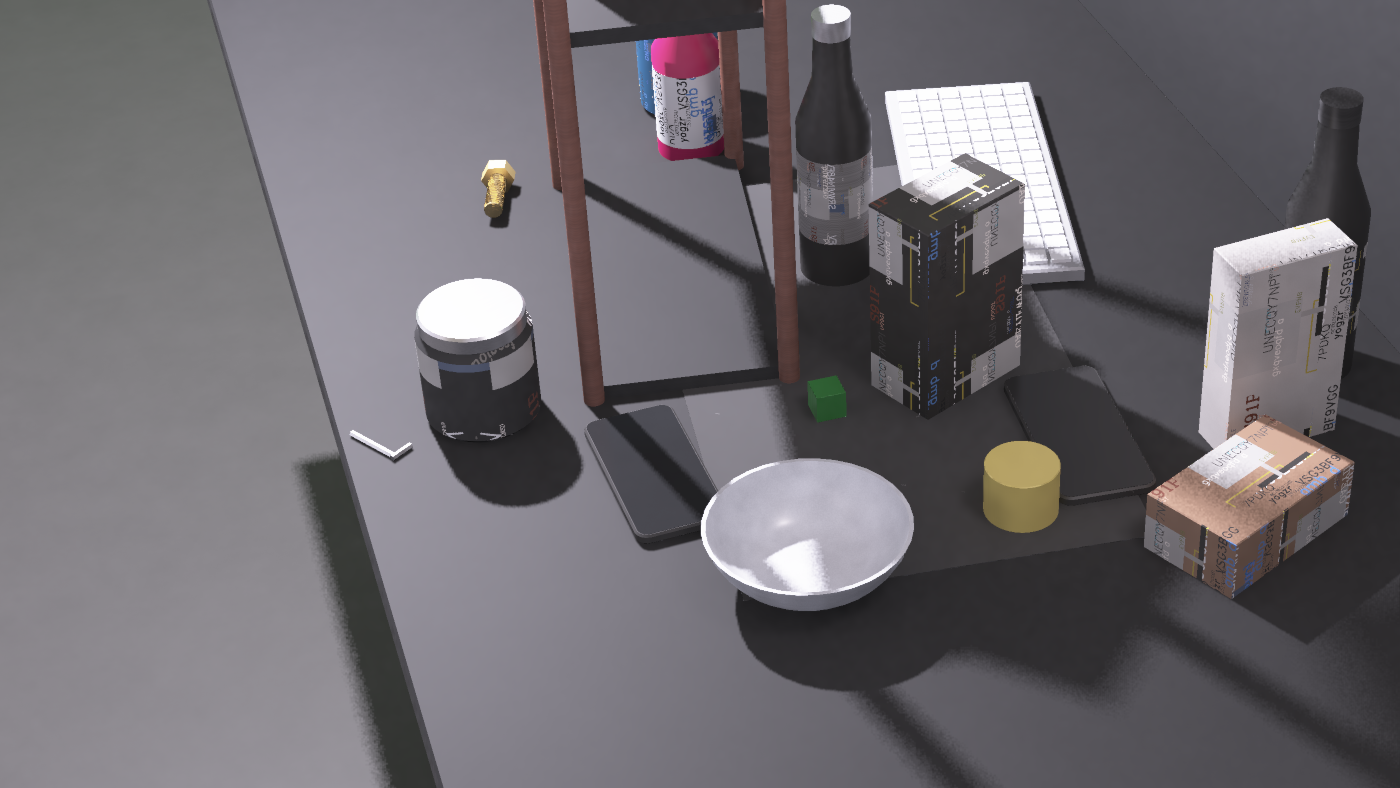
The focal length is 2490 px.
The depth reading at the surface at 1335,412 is 1.8 meters.
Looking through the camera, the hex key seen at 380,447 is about 1.9 meters away.
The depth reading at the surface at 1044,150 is 2.1 meters.
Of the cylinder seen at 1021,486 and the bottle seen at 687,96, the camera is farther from the bottle.
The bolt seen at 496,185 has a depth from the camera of 2.1 meters.
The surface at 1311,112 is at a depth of 2.2 meters.
